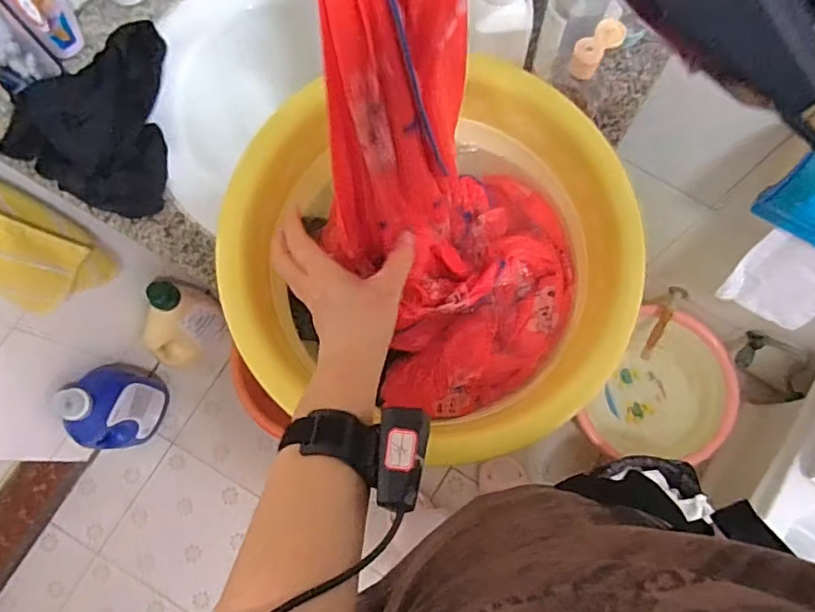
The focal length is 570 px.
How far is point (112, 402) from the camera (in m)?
1.208
